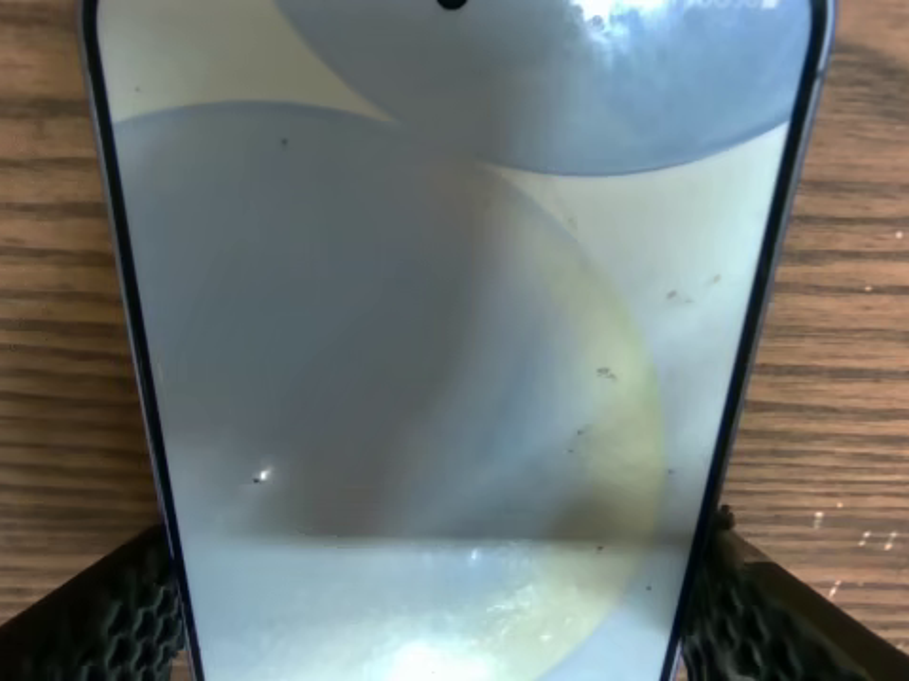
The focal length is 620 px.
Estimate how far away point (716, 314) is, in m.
0.073
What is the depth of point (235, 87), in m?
0.063
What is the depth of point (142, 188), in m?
0.067
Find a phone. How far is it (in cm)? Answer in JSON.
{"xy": [451, 192], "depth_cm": 6.7}
